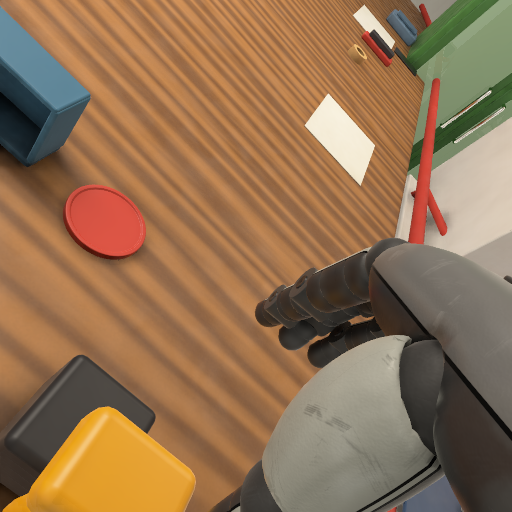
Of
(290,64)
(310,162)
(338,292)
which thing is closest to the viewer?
(338,292)

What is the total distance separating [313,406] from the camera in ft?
0.26

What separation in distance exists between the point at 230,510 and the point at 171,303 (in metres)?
0.49

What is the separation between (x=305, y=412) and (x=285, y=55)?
126.1 cm

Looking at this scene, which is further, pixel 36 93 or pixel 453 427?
pixel 36 93

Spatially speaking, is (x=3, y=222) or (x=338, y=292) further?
(x=3, y=222)

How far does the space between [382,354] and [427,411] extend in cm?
1.1

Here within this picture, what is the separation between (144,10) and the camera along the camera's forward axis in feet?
2.85

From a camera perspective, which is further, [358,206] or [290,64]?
[290,64]

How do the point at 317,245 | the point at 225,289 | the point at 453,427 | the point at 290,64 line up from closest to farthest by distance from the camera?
the point at 453,427
the point at 225,289
the point at 317,245
the point at 290,64

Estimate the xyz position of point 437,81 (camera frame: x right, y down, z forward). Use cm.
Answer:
(82.2, -79.0, 205.8)

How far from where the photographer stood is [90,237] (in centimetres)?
53.8

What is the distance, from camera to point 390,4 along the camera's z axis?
2.53 metres

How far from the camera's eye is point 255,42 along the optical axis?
44.29 inches

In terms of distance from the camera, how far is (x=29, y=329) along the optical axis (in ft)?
1.48

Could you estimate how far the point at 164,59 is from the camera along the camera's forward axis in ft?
2.73

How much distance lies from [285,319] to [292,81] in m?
1.10

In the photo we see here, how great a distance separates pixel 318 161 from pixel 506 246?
52.3 centimetres

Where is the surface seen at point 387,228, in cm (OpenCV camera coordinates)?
(31.8, -6.6, 109.8)

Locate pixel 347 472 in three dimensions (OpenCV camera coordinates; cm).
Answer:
(1.5, 3.5, 7.4)

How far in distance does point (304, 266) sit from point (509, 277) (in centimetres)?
71.7

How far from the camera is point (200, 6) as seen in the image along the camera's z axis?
3.369ft

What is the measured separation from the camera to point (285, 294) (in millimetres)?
160
